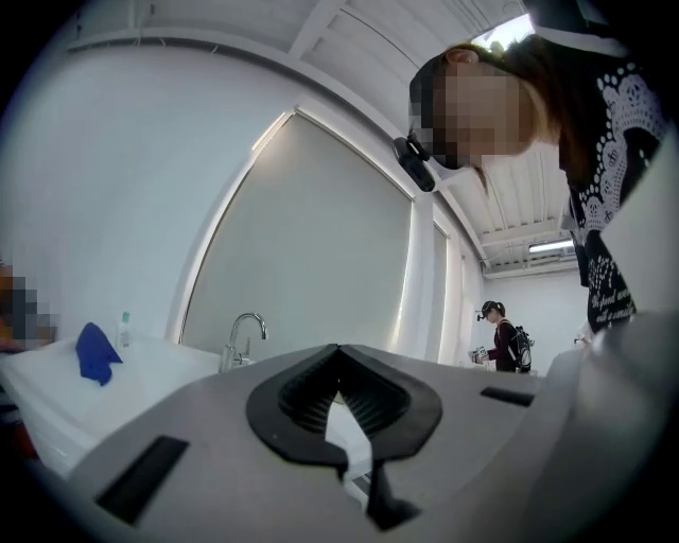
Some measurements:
> Give me the range from the camera to the spot at <437, 343>.
Roughly 2.03 m.
> Is it the case that the spot at <454, 313> lies farther from the camera than the spot at <261, 322>?
Yes.
> whether the spot at <430, 283> is farther from the viewer than the spot at <469, 257>
No.
